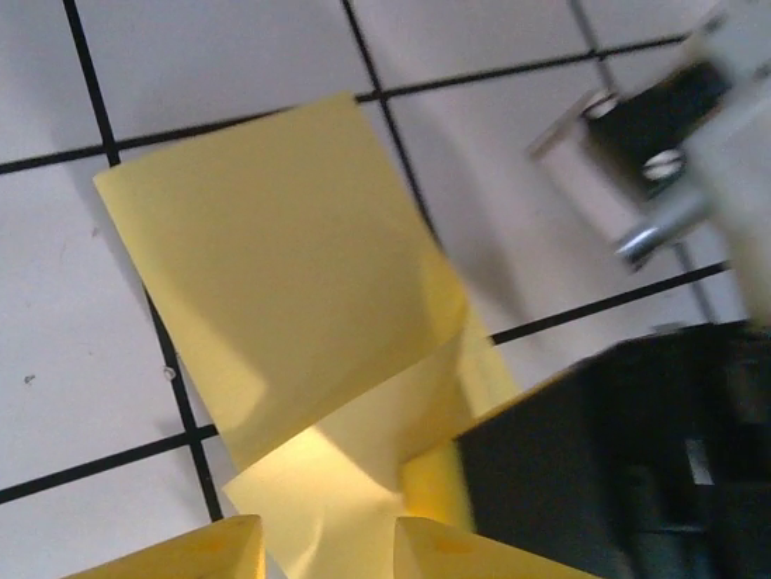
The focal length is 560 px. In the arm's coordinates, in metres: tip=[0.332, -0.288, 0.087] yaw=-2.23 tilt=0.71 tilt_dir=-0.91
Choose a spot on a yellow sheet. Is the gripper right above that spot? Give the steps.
Yellow sheet: at (339, 354)
Going straight down, the gripper lands at: (272, 508)
Gap right in the picture: about 0.022 m
Gap up in the picture: about 0.049 m
Picture right, in the arm's axes = (cos(yaw), sin(yaw)) = (cos(-2.23), sin(-2.23)) = (-0.612, -0.790)
Picture up, in the arm's axes = (-sin(yaw), cos(yaw)) = (0.790, -0.612)
Move = gap right * picture right + gap up * picture up = 0.022 * (-0.612, -0.790) + 0.049 * (0.790, -0.612) = (0.025, -0.047) m
Target = tip + move = (0.332, -0.288) + (0.025, -0.047) = (0.357, -0.335) m
Distance to move = sqrt(0.025^2 + (-0.047)^2) = 0.053 m
Lined up (within 0.02 m)? 0.053 >= 0.02, so no
